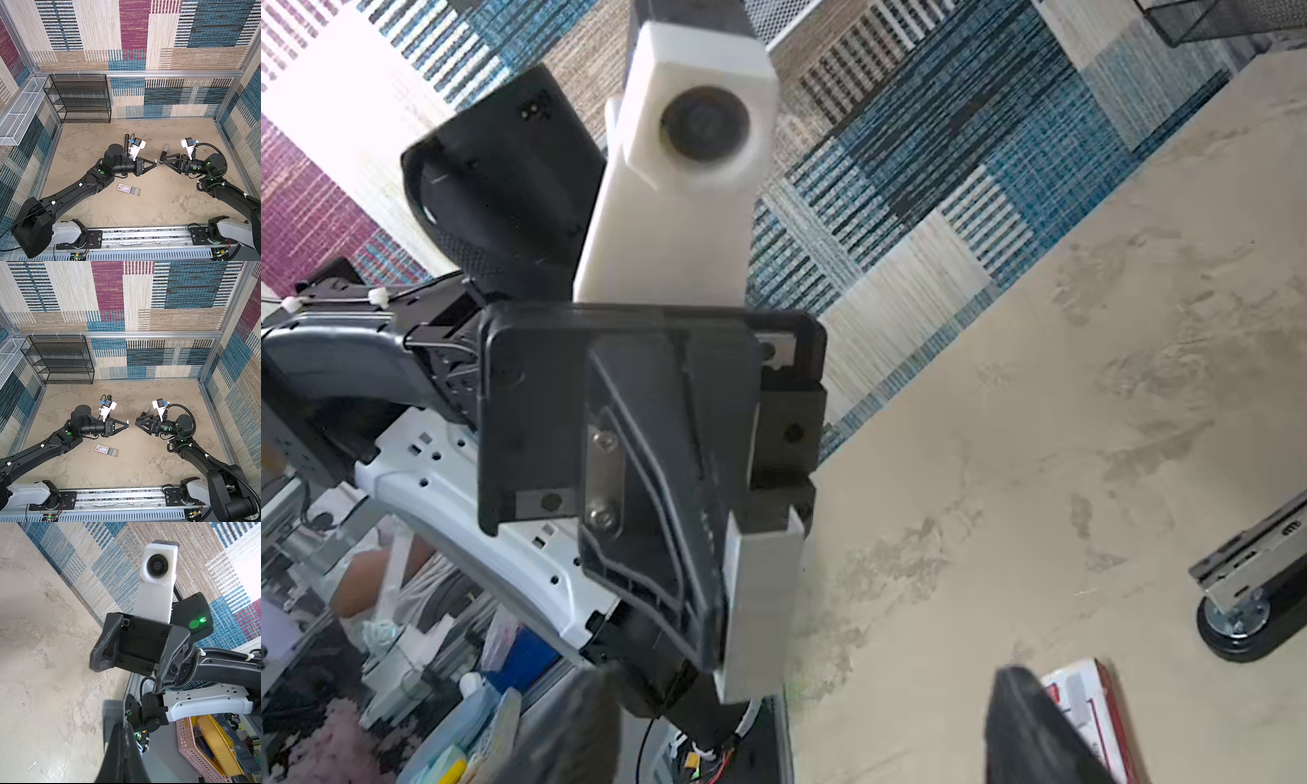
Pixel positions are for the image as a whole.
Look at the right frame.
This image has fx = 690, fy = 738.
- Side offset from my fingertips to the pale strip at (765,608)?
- 0.6 cm to the left or so.
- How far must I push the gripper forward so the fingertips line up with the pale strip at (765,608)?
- It's 3.0 cm.
